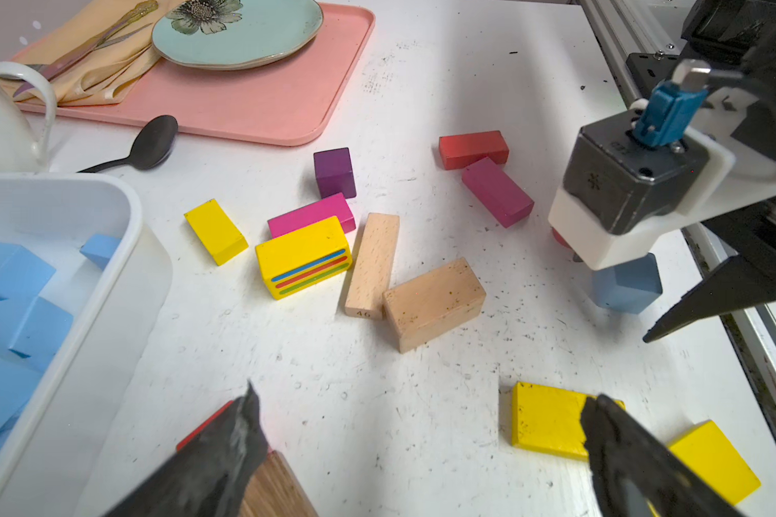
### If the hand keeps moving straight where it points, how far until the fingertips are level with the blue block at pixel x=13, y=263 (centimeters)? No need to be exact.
The blue block at pixel x=13, y=263 is 12cm ahead.

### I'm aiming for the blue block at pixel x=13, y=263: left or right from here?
Left.

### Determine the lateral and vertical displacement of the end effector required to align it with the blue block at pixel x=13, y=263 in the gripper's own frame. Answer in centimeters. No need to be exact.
The gripper should go 27cm left and 4cm down.

